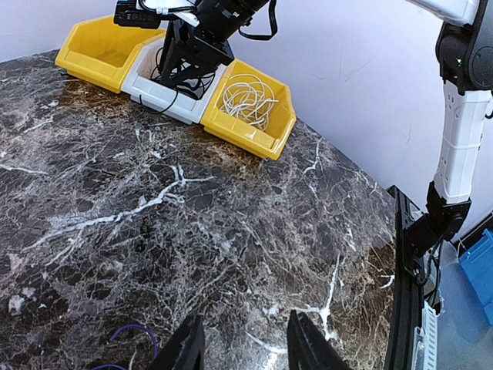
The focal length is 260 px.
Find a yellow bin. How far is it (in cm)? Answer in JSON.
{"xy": [266, 144], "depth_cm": 36.3}
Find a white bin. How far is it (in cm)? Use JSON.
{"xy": [187, 109], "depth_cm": 33.6}
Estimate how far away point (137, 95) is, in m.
0.320
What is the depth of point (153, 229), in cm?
23.9
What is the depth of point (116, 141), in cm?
29.0
